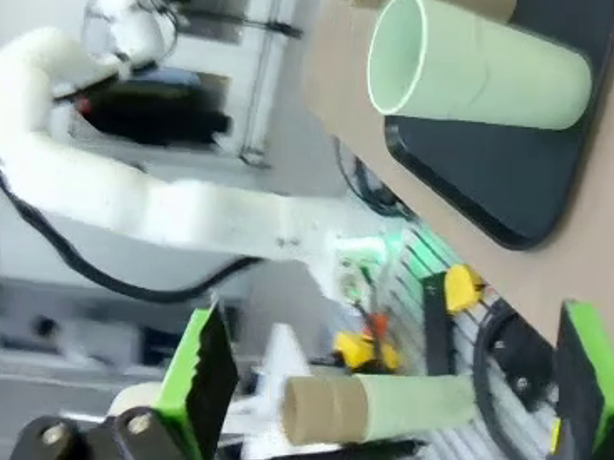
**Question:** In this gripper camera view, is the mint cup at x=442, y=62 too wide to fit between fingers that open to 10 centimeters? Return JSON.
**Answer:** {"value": false}

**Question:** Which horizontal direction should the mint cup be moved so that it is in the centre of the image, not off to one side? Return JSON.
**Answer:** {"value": "left"}

